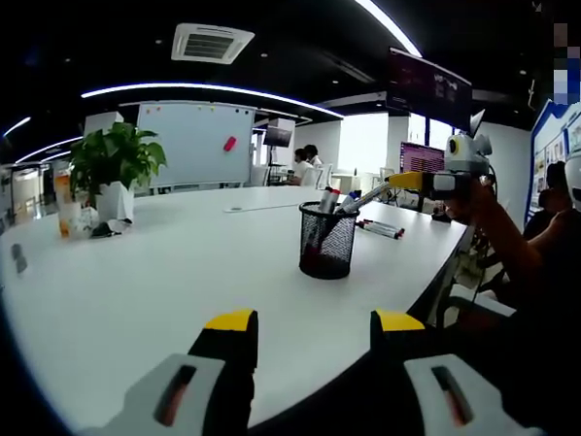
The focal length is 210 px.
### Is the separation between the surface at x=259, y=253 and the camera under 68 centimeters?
Yes.

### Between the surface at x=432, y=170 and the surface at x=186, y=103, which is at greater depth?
The surface at x=186, y=103.

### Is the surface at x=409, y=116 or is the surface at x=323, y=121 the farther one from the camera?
The surface at x=323, y=121.

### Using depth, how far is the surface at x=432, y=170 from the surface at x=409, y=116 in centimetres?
463 centimeters.

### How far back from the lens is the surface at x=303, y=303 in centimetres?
24 centimeters.

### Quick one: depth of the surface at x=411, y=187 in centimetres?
25 centimeters.

